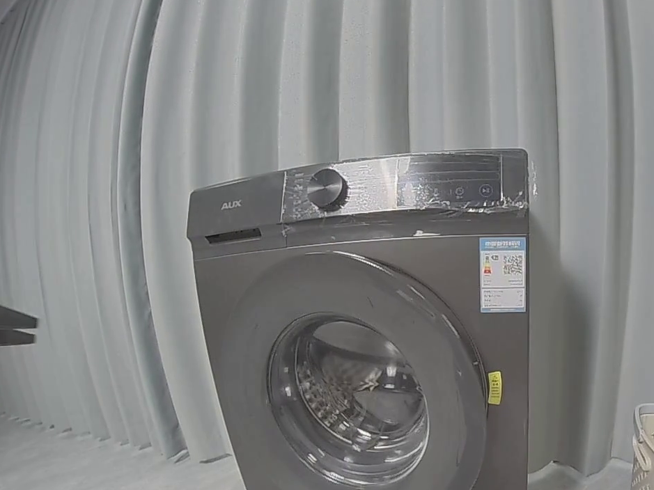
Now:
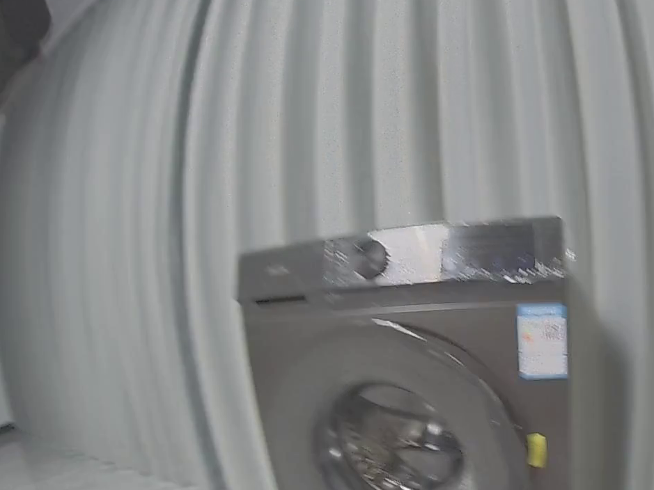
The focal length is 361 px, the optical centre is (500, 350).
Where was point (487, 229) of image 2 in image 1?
[450, 159]
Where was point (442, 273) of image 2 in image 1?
[401, 203]
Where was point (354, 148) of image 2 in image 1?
[316, 87]
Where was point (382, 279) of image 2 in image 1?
[339, 210]
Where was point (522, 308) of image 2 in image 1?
[483, 241]
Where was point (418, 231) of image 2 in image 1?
[381, 163]
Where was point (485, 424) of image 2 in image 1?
[443, 360]
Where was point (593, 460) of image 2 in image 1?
[553, 409]
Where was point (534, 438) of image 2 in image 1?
[492, 375]
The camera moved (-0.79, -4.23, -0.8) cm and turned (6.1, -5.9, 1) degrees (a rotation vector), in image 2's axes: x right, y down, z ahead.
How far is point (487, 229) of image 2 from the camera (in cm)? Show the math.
Same point in image 1: (450, 159)
Lens distortion: too large to triangulate
Depth ≈ 51.8 cm
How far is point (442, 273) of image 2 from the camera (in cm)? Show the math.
Same point in image 1: (401, 203)
Lens distortion: too large to triangulate
Depth ≈ 52.3 cm
